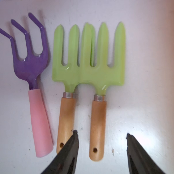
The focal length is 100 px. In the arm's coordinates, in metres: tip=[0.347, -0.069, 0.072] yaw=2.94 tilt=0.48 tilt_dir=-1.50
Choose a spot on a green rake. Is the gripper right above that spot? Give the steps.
Green rake: at (102, 75)
Spot straight below the gripper: (106, 122)
Error right in the picture ~ -0.006 m
Error up in the picture ~ 0.065 m
Picture right, in the arm's axes = (cos(yaw), sin(yaw)) = (cos(2.94), sin(2.94)) = (-0.980, 0.200)
Picture up, in the arm's axes = (-sin(yaw), cos(yaw)) = (-0.200, -0.980)
Move = error right * picture right + error up * picture up = -0.006 * (-0.980, 0.200) + 0.065 * (-0.200, -0.980) = (-0.007, -0.065) m
Target = tip + move = (0.347, -0.069) + (-0.007, -0.065) = (0.340, -0.134) m
Distance to move = sqrt((-0.007)**2 + (-0.065)**2) = 0.065 m
Lined up (within 0.02 m)? 0.065 >= 0.02, so no
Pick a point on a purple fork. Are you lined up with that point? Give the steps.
Purple fork: at (29, 65)
Spot straight below the gripper: (106, 122)
Error right in the picture ~ -0.133 m
Error up in the picture ~ 0.085 m
Picture right, in the arm's axes = (cos(yaw), sin(yaw)) = (cos(2.94), sin(2.94)) = (-0.980, 0.200)
Picture up, in the arm's axes = (-sin(yaw), cos(yaw)) = (-0.200, -0.980)
Move = error right * picture right + error up * picture up = -0.133 * (-0.980, 0.200) + 0.085 * (-0.200, -0.980) = (0.113, -0.110) m
Target = tip + move = (0.347, -0.069) + (0.113, -0.110) = (0.460, -0.179) m
Distance to move = sqrt(0.113**2 + (-0.110)**2) = 0.158 m
Lined up (within 0.02 m)? 0.158 >= 0.02, so no
